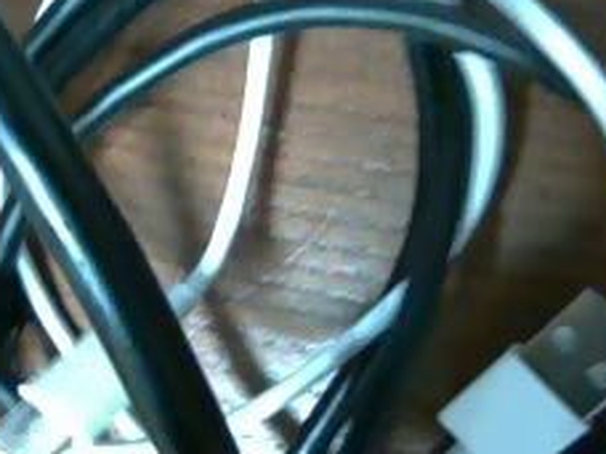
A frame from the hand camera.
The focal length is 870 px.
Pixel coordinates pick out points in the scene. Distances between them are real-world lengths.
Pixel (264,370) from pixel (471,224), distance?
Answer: 0.037 meters
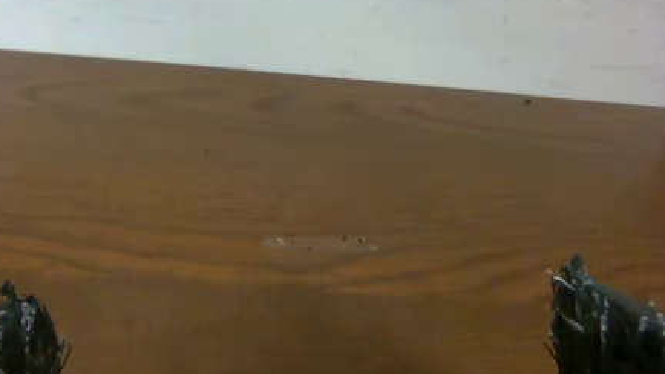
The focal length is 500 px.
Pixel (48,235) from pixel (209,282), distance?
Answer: 0.119 meters
